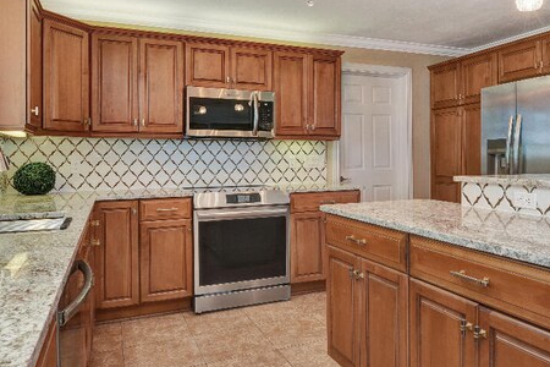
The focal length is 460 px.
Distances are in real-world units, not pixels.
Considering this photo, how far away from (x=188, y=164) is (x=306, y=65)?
1.45 m

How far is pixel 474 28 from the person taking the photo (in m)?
4.51

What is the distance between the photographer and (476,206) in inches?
88.3

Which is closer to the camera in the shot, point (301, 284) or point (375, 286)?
point (375, 286)

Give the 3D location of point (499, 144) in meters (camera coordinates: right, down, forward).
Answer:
(2.09, -0.36, 4.07)

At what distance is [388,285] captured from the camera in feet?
6.31

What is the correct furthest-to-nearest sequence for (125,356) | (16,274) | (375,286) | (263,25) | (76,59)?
(263,25)
(76,59)
(125,356)
(375,286)
(16,274)

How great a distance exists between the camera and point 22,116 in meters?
2.83

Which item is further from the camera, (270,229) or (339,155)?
(339,155)

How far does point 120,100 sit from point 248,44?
3.95 ft

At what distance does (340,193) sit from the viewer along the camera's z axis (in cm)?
412

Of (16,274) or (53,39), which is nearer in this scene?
(16,274)

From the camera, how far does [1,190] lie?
361cm

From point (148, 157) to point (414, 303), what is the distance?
3.04 metres

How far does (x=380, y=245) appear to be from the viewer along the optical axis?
1963 millimetres

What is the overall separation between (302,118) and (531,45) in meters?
2.17

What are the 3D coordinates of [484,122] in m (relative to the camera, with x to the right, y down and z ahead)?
(2.04, -0.59, 4.26)

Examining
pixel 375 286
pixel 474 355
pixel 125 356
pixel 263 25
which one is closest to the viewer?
pixel 474 355

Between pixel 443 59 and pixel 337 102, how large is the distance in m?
1.85

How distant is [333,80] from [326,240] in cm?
235

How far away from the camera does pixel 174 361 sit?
9.19 feet

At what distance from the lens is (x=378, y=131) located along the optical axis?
5.14 m

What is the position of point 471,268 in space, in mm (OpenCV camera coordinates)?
(646, 280, 1458)
